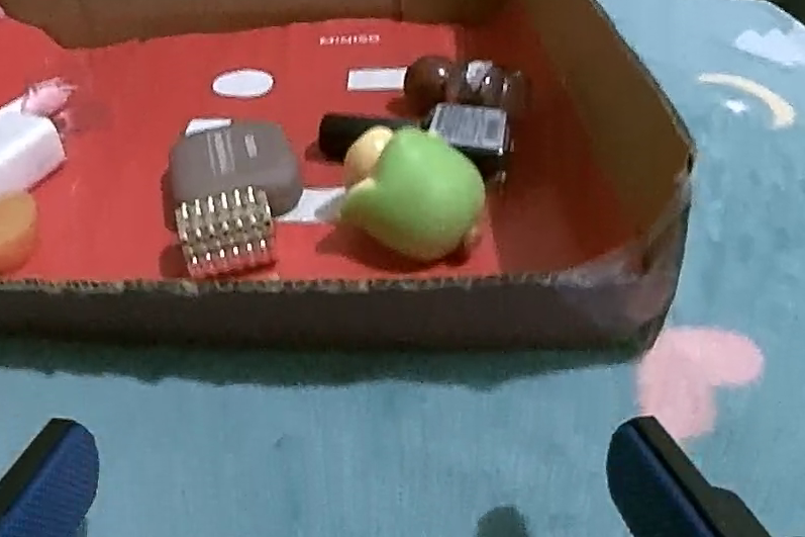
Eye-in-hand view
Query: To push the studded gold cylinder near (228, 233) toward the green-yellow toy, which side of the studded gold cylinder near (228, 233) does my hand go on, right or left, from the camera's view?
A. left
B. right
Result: A.
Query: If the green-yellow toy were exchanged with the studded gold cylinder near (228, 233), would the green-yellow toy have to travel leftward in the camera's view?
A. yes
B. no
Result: A.
